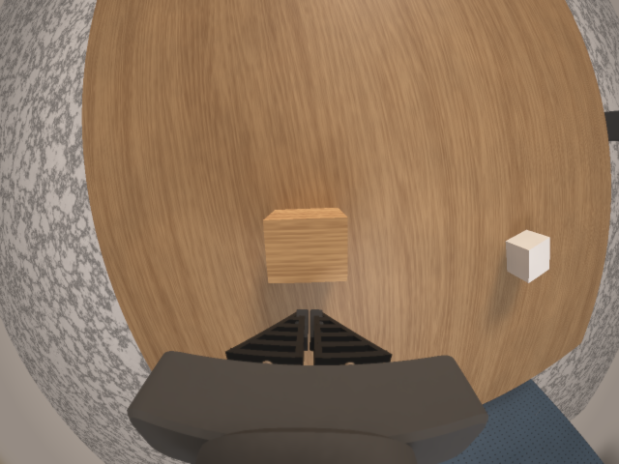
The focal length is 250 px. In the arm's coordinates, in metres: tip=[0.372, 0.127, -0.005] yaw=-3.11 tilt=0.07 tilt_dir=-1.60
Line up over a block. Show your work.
Block: at (306, 246)
Where the gripper would land: (309, 271)
Error right in the image ≈ -0.003 m
Error up in the image ≈ 0.040 m
Image right, in the arm's axes = (cos(yaw), sin(yaw)) = (cos(-3.11), sin(-3.11)) = (-1.000, -0.032)
Image up, in the arm's axes = (-sin(yaw), cos(yaw)) = (0.032, -1.000)
Move = error right · image right + error up · image up = -0.003 · (-1.000, -0.032) + 0.040 · (0.032, -1.000) = (0.004, -0.040) m
Goal = tip + move = (0.372, 0.127) + (0.004, -0.040) = (0.376, 0.087) m
Distance to move = √(0.004² + (-0.040)²) = 0.040 m
Lined up before the move (within 0.02 m)? 0.040 ≥ 0.02, so no
